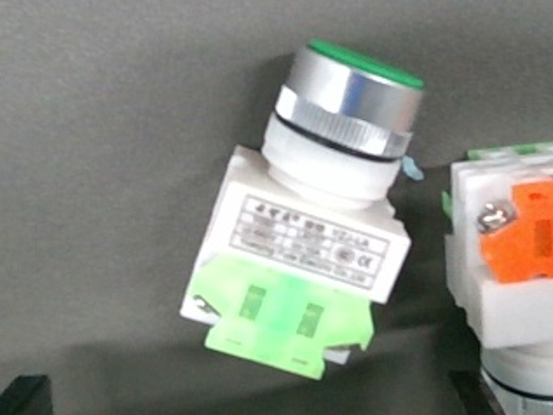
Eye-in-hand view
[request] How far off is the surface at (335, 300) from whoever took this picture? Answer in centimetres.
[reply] Approx. 13.6 centimetres
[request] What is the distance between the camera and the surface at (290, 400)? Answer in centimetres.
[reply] Approx. 17.2 centimetres
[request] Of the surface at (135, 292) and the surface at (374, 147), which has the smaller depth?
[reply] The surface at (374, 147)
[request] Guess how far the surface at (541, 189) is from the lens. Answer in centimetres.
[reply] Approx. 12.9 centimetres
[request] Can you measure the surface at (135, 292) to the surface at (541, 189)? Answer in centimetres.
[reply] Approx. 9.4 centimetres
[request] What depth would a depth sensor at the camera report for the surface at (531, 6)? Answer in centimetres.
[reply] Approx. 14.2 centimetres
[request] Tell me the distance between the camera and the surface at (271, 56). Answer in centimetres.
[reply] Approx. 14.5 centimetres
